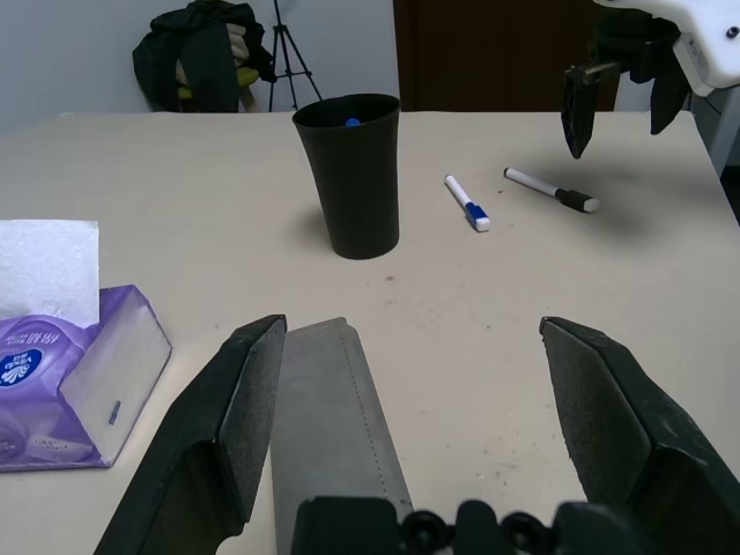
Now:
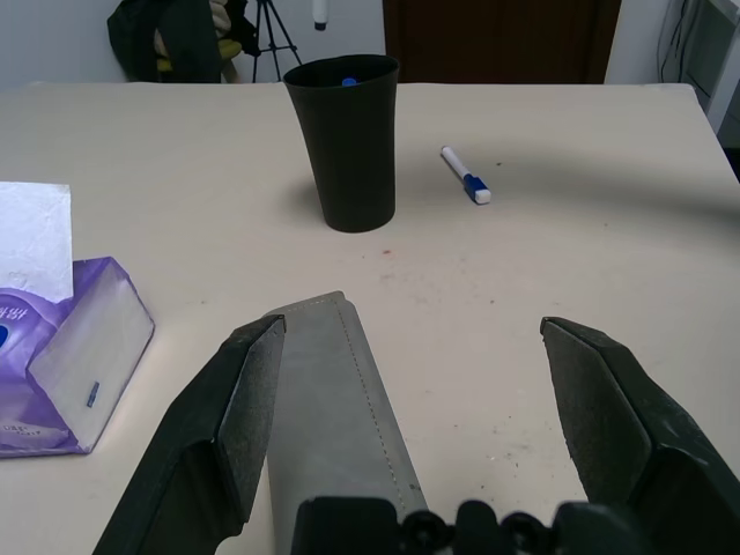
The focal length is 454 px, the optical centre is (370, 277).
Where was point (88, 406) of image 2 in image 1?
[110, 423]
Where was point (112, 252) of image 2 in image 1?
[134, 280]
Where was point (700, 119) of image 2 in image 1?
[697, 146]
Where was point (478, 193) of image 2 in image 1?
[478, 221]
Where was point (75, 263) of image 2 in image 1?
[101, 291]
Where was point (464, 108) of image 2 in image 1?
[468, 136]
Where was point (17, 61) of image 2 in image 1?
[49, 93]
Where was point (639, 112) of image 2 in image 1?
[639, 140]
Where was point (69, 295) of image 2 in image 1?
[96, 321]
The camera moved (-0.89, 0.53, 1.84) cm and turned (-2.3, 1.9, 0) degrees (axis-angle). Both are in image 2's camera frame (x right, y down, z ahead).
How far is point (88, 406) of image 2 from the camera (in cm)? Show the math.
Same point in image 1: (110, 423)
Lens distortion: small
Corrected for the turn = (110, 423) rotated by (2.3, -1.9, 0) degrees = (93, 406)
Disparity in x = 93 - 88 = 5 px, too small to triangulate
Estimated depth ~ 22.6 cm
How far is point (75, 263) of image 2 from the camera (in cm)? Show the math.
Same point in image 1: (101, 291)
Lens distortion: small
Corrected for the turn = (101, 291) rotated by (2.3, -1.9, 0) degrees = (80, 273)
Disparity in y = 273 - 263 = 10 px
Pixels from centre = 273 - 277 = -4 px
Depth = (focal length * move down - pixels from centre * move ahead) / disparity = (454 * 0.53 - (-4) * 1.84) / 10 = (240.62 - (-7.36)) / 10 = 247.98 / 10 = 24.8 cm
